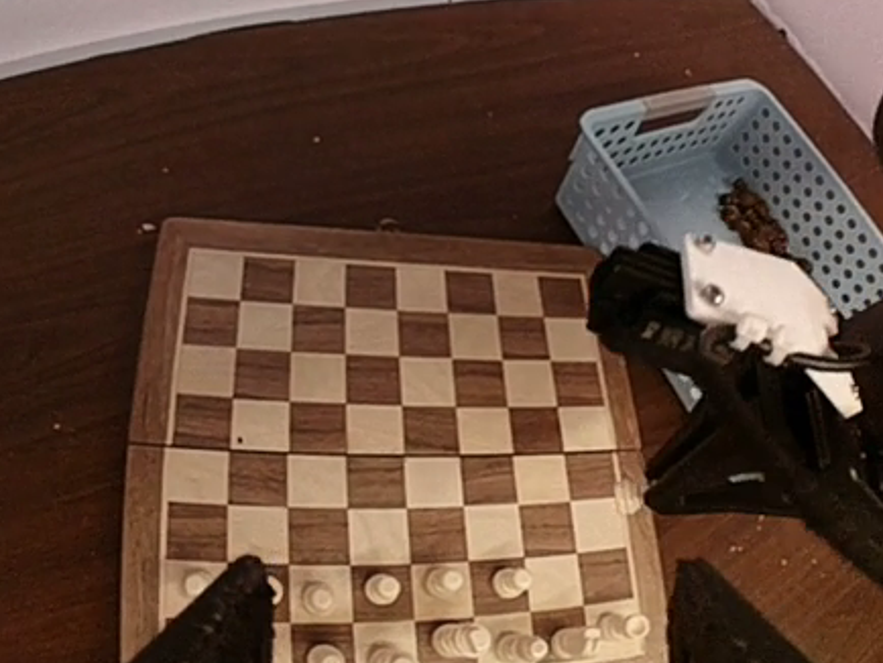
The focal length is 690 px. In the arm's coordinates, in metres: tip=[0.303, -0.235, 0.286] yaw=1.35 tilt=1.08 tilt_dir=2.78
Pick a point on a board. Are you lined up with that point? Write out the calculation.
Board: at (369, 403)
Going straight down, the gripper lands at: (344, 647)
Offset right in the picture ≈ 0.004 m
Offset up in the picture ≈ 0.131 m
Picture right, in the arm's axes = (cos(yaw), sin(yaw)) = (cos(1.35), sin(1.35)) = (0.219, 0.976)
Picture up, in the arm's axes = (-sin(yaw), cos(yaw)) = (-0.976, 0.219)
Move = offset right × picture right + offset up × picture up = 0.004 × (0.219, 0.976) + 0.131 × (-0.976, 0.219) = (-0.127, 0.033) m
Goal = tip + move = (0.303, -0.235) + (-0.127, 0.033) = (0.176, -0.202) m
Distance to move = √((-0.127)² + 0.033²) = 0.131 m
Lined up (within 0.02 m)? 0.131 ≥ 0.02, so no
